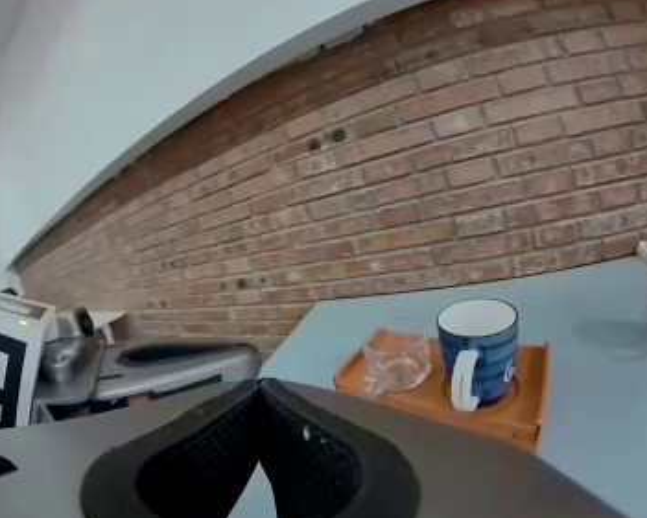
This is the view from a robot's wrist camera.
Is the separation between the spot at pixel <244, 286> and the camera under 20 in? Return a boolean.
False
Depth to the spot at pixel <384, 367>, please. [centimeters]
35.4
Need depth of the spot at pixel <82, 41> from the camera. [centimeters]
67.4
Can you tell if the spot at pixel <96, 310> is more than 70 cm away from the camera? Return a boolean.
True
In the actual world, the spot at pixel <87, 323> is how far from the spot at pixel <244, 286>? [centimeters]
80.6
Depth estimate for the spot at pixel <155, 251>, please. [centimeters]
105.4
